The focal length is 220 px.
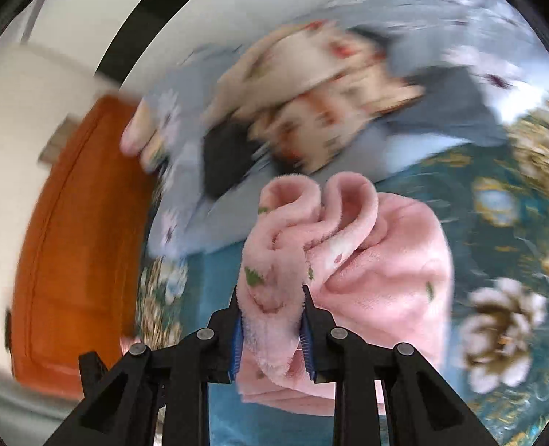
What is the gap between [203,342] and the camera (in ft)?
0.23

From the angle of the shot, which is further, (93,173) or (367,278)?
(93,173)

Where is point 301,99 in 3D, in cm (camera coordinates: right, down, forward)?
(4.3, -19.4, 31.3)

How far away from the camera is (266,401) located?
8.99 inches

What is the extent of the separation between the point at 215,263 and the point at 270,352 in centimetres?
48.1

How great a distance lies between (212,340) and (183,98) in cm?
97.1

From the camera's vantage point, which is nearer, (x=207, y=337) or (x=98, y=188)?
(x=207, y=337)

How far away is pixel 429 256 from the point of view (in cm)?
14.3

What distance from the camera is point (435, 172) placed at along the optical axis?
0.961ft

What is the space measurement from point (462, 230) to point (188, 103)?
943 mm

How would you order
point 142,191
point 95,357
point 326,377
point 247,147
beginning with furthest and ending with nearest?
1. point 142,191
2. point 247,147
3. point 95,357
4. point 326,377

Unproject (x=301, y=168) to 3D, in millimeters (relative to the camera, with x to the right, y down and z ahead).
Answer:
(47, -94, 381)

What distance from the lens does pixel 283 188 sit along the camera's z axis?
0.539 ft

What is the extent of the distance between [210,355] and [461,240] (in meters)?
0.34

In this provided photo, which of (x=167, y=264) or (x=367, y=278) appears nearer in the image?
(x=367, y=278)

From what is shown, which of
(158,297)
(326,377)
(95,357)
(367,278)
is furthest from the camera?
(158,297)

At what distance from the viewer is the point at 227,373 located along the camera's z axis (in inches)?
2.37

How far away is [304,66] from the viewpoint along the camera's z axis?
288mm

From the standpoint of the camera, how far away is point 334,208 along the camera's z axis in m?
0.14

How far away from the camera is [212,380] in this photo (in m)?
0.06

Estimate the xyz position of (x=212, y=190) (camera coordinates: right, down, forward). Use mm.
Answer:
(-165, -87, 583)

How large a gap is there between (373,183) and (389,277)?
9.22 inches

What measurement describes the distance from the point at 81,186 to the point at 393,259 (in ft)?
3.90
